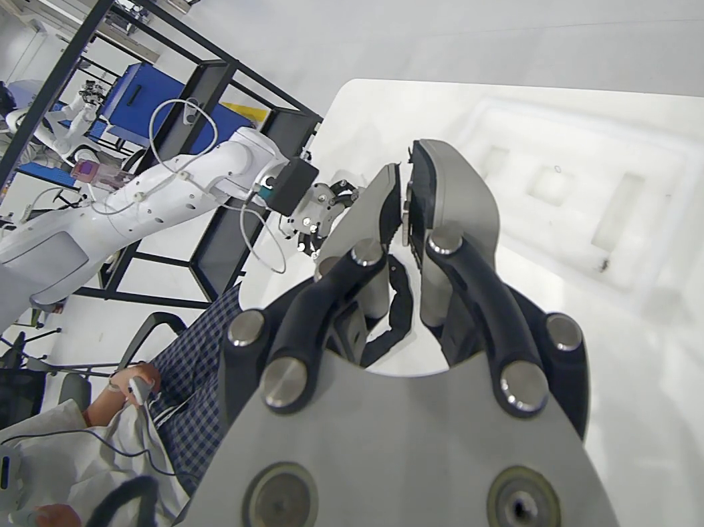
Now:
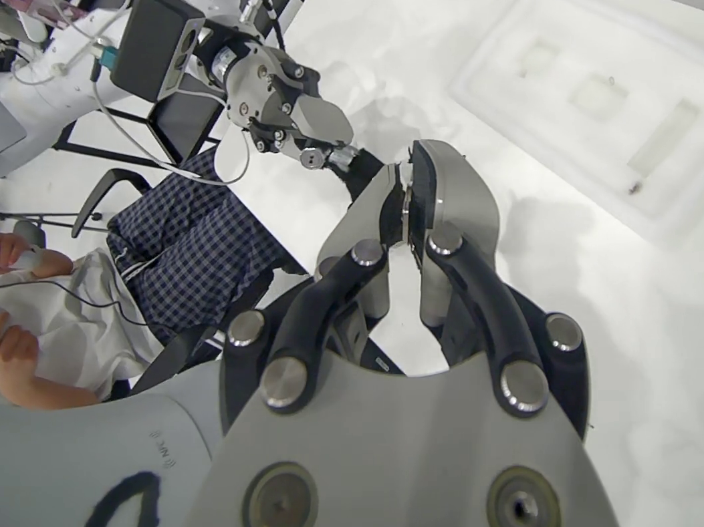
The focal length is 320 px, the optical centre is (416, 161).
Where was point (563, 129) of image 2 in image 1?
[526, 219]
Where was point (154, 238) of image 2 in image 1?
[186, 380]
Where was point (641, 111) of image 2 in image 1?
[590, 190]
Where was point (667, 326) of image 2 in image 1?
[680, 409]
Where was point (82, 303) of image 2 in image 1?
[115, 453]
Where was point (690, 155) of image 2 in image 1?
[645, 223]
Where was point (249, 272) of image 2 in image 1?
hidden
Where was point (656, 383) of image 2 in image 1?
[684, 479]
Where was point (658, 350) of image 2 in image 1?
[677, 440]
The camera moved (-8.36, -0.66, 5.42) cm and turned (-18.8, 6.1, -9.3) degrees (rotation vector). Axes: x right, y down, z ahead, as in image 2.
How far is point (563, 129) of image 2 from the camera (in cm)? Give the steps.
In image 1: (526, 219)
Lens distortion: small
Without the rotation = (526, 219) rotated by (18.8, -6.1, 9.3) degrees = (486, 127)
Shift in x = 486 - 563 = -77 px
Pixels from centre = 486 - 416 = 70 px
Depth = (focal length * move right - pixels from centre * move ahead) / shift = (320 * (-8.36) - 70 * 5.42) / (-77) = (-2675.2 - 379.4) / (-77) = -3054.6 / (-77) = 39.7 cm
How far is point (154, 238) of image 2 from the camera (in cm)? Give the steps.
In image 1: (186, 380)
Lens distortion: too large to triangulate
Depth by eye: about 77.6 cm
